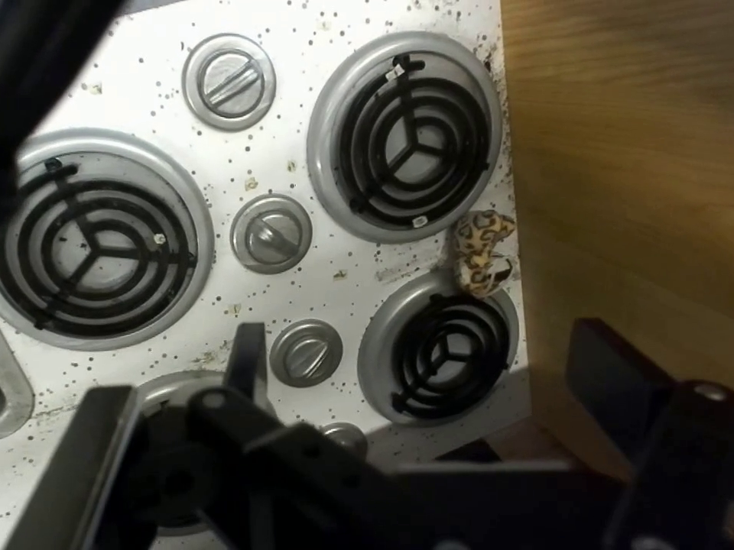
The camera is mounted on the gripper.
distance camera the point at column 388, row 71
about 330 mm
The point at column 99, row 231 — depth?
about 305 mm
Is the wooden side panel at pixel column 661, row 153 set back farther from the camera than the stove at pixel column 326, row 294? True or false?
false
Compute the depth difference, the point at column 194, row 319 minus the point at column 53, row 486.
about 271 mm
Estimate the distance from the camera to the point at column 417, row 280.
about 407 mm
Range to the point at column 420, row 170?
about 369 mm
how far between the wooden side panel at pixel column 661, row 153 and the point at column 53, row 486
about 300 mm
